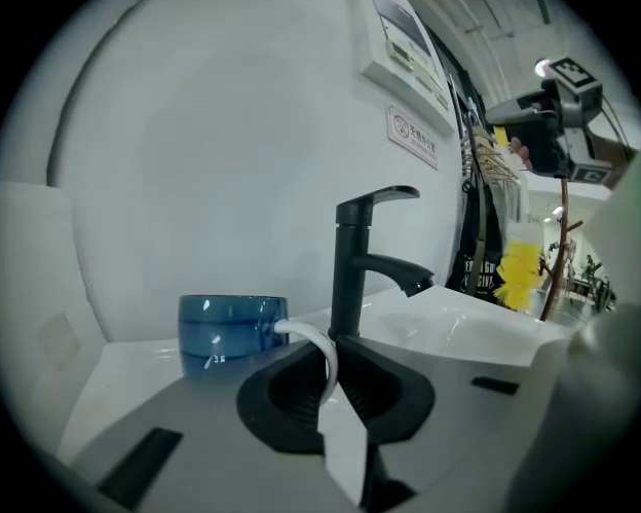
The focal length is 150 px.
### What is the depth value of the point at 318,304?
I'd say 0.292 metres.

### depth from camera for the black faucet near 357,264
Maybe 0.171 metres.

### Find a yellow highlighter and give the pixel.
I don't see any yellow highlighter in this image.

